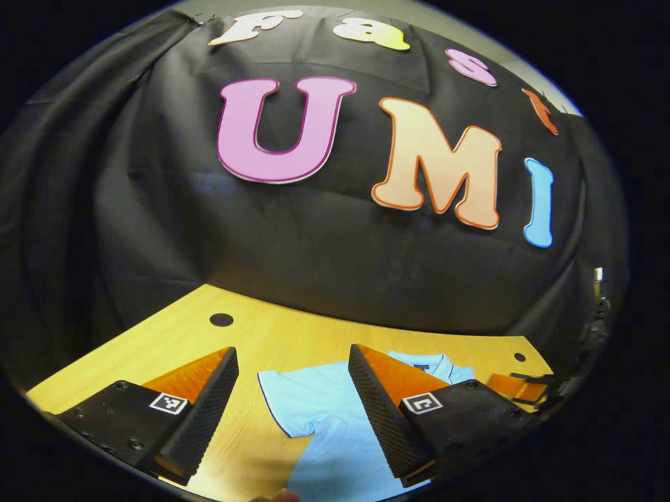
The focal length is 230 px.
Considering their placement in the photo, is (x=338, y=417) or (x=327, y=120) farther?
(x=327, y=120)

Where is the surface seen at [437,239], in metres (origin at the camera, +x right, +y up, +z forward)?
(0.222, 0.028, 0.447)

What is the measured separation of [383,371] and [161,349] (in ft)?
1.21

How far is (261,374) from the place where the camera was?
287 millimetres

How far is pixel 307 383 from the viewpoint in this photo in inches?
11.41

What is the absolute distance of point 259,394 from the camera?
247 mm

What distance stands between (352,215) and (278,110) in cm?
30.6

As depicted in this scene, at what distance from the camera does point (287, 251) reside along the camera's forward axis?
458mm

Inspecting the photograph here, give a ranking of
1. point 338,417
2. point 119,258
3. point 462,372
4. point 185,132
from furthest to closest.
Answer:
point 119,258 > point 185,132 > point 462,372 > point 338,417

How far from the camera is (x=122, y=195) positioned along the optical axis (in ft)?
1.30

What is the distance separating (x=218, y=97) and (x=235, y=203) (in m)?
0.33

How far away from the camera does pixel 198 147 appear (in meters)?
0.39

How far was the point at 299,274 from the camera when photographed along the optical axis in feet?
1.55

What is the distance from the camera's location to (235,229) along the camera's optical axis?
444 millimetres

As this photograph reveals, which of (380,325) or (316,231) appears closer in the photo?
(316,231)

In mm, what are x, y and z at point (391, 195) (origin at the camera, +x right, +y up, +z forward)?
(116, 124, 424)

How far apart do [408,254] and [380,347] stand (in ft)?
0.75

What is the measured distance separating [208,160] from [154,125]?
0.871 ft

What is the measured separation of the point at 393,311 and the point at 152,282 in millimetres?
636

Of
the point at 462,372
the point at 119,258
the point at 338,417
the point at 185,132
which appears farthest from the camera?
the point at 119,258

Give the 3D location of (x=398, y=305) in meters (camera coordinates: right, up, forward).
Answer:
(0.150, -0.140, 0.492)

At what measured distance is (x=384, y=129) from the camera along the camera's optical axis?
0.39 meters
